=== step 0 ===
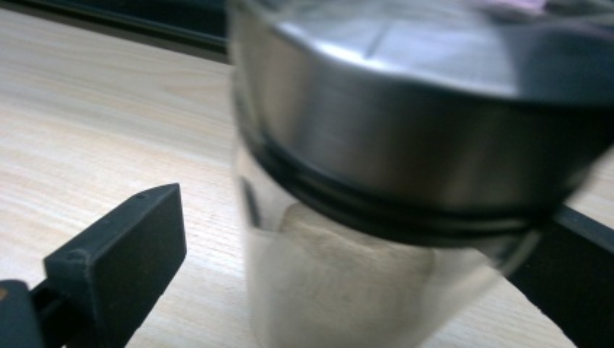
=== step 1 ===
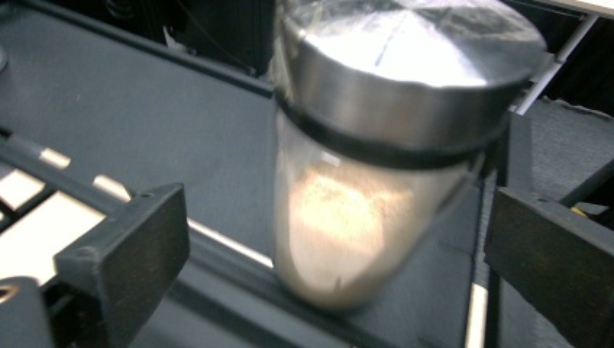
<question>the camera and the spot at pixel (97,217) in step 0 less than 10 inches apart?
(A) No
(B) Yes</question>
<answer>B</answer>
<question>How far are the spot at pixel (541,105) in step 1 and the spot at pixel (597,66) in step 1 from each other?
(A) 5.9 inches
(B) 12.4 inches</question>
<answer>B</answer>
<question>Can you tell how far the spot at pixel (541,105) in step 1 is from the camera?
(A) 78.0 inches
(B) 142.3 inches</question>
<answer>A</answer>
